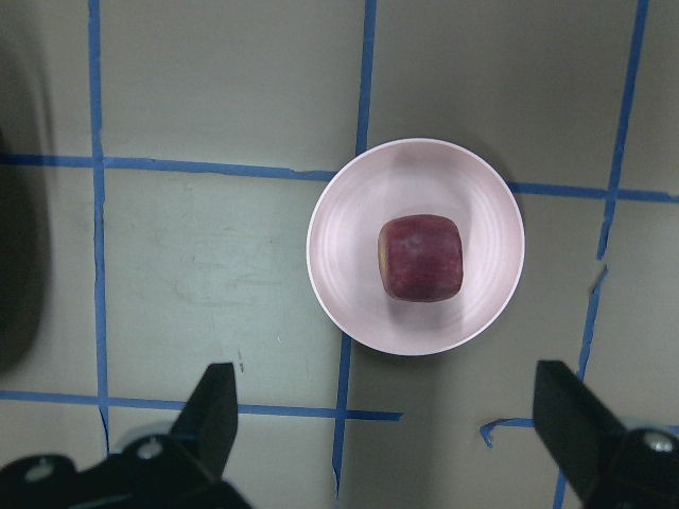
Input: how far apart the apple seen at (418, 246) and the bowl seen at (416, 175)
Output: That's roughly 89 mm.
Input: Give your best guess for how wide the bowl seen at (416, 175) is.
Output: Best guess: 194 mm.
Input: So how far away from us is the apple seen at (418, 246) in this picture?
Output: Approximately 391 mm.
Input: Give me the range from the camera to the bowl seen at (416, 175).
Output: 451 mm.
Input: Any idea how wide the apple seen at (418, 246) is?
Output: Something like 68 mm.
